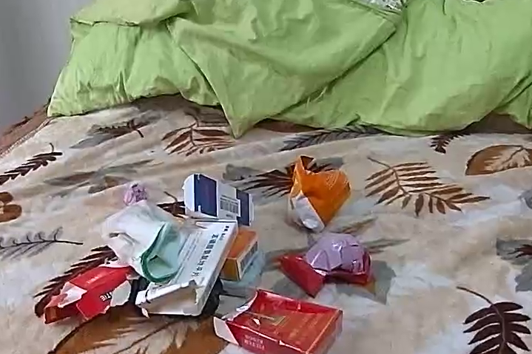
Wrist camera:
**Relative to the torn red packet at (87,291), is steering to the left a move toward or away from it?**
toward

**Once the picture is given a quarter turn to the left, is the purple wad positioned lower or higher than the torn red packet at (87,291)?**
higher

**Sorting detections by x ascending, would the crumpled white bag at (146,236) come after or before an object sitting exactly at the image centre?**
before

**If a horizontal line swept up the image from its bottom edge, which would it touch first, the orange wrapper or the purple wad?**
the purple wad

